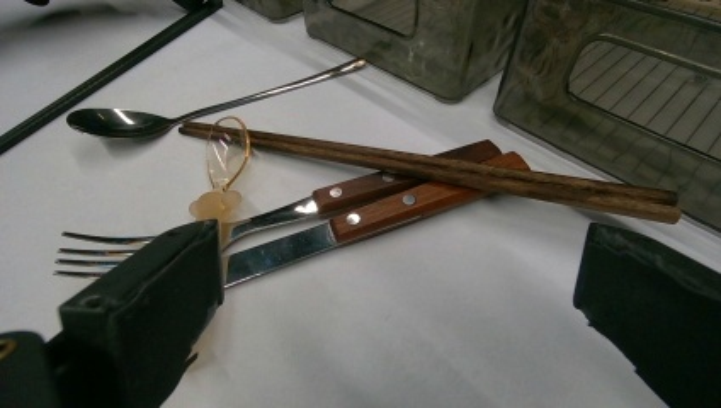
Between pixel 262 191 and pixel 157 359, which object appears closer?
pixel 157 359

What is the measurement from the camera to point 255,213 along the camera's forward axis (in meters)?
0.179

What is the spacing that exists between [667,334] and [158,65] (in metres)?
0.322

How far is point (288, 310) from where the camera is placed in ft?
0.480

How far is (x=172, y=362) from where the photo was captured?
0.066 metres

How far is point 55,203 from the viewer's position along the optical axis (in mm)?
190

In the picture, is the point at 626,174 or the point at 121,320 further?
the point at 626,174

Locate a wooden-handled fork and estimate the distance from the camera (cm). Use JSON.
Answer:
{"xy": [281, 218], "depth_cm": 17.2}

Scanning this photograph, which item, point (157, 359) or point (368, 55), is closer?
point (157, 359)

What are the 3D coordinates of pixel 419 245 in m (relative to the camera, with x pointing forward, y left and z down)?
(0.163, -0.026, 0.018)

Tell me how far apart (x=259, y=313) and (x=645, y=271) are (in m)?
0.126

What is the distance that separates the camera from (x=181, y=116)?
232 millimetres

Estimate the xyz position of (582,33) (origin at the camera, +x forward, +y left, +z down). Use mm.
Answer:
(158, -96, -74)

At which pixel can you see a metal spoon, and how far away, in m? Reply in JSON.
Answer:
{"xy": [128, 121], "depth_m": 0.213}

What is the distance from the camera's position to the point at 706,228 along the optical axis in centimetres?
16.1

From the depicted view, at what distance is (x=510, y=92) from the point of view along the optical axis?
200mm

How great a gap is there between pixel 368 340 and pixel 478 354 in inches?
1.58

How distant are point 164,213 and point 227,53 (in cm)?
15.8

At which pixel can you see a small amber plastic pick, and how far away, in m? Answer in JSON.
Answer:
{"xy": [223, 174], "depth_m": 0.198}

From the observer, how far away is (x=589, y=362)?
129 millimetres
